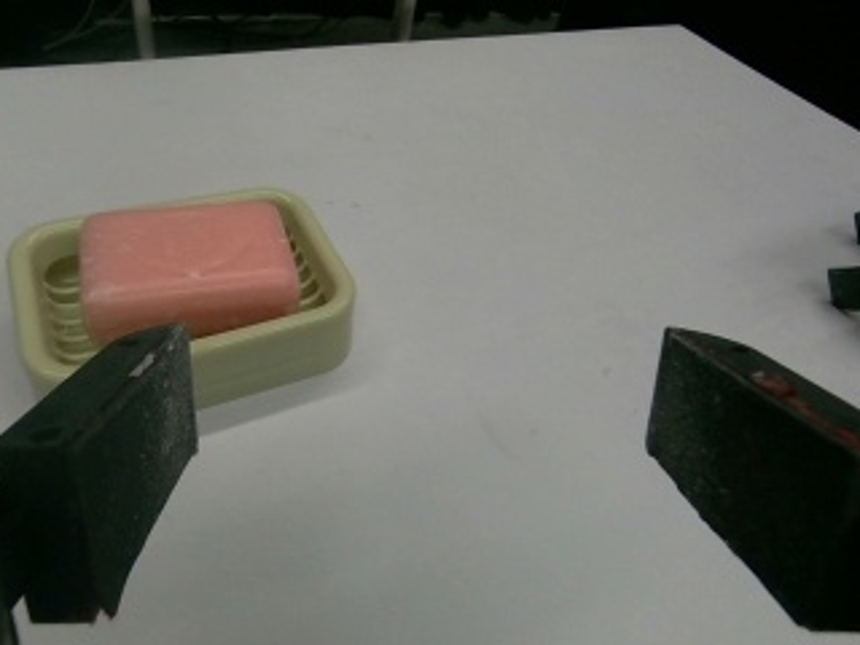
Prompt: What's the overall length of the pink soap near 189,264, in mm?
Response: 74

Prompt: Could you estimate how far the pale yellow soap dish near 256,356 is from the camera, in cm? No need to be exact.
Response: 22

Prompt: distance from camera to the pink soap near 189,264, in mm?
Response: 209

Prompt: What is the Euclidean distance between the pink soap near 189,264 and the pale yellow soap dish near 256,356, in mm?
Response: 41

